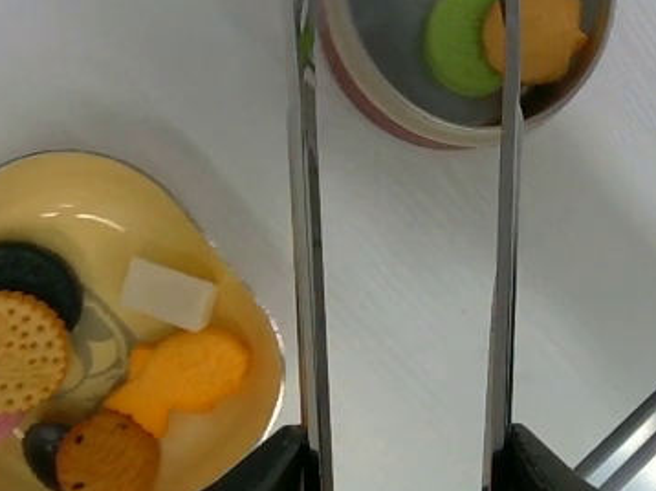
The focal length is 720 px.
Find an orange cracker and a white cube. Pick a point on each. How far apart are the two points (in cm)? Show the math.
Orange cracker: pixel (182, 374), depth: about 29.9 cm
White cube: pixel (169, 295), depth: about 28.8 cm
Offset across the image: about 3.2 cm
Depth offset = 29.9 - 28.8 = 1.1 cm
Distance = sqrt(offset across the image^2 + depth offset^2) = sqrt(3.2^2 + 1.1^2) = 3.4 cm
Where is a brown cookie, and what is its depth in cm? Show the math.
Position in the image: (107, 460)
Edge pixels: (61, 439), (153, 485)
Span in pixels = sqrt((153 - 61)^2 + (485 - 439)^2) = 103 px
Physical span: about 4.2 cm
Depth = focal length * physical span / span in pixels = 720 * 4.2 / 103 = 29.4 cm
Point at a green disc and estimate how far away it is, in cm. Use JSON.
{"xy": [453, 35], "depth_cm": 30.1}
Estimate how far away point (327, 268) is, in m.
0.323
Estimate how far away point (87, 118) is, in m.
0.289
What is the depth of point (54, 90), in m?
0.285
